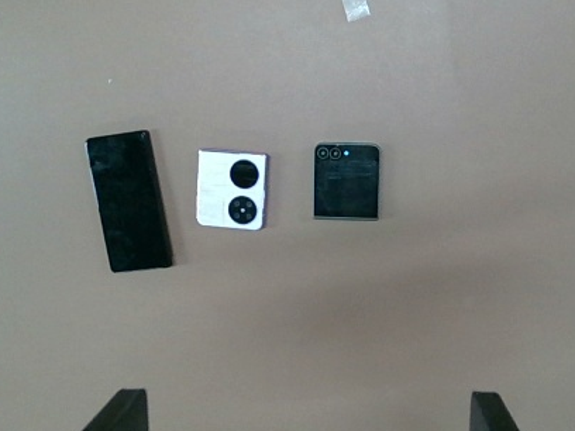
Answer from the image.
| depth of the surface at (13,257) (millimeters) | 681 |
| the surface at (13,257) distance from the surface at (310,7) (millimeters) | 452 |
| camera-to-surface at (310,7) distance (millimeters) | 567 |
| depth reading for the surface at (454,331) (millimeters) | 617 |
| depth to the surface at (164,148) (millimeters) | 626 |
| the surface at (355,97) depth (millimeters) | 580 |
